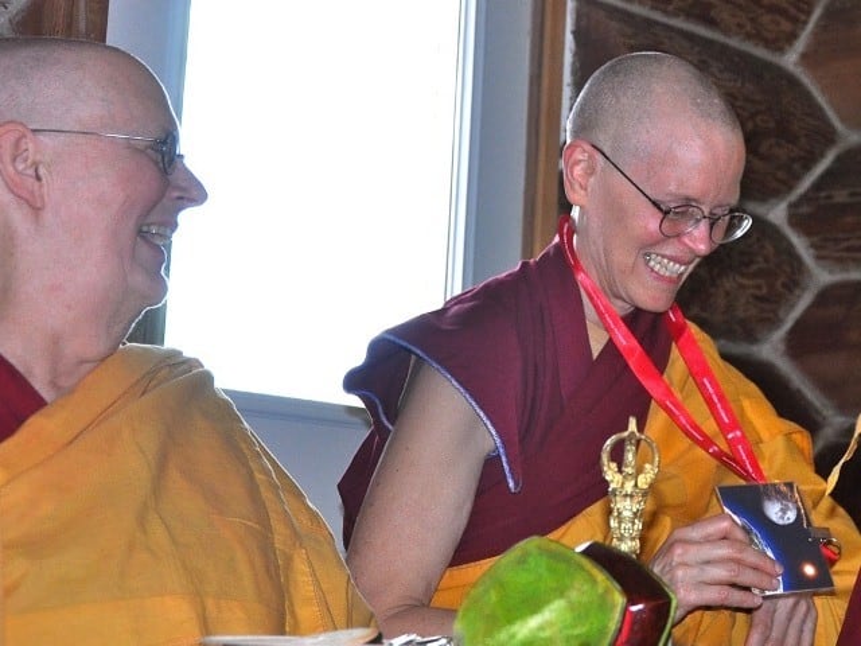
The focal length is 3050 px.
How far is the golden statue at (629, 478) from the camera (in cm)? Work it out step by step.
Endpoints: (636, 419), (609, 542)
True size ≈ 8.7 cm
Size in pixels = √((636 - 609)² + (542 - 419)²) = 126 px
Depth = focal length · true size / size in pixels = 3050 · 8.7 / 126 = 210.6 cm
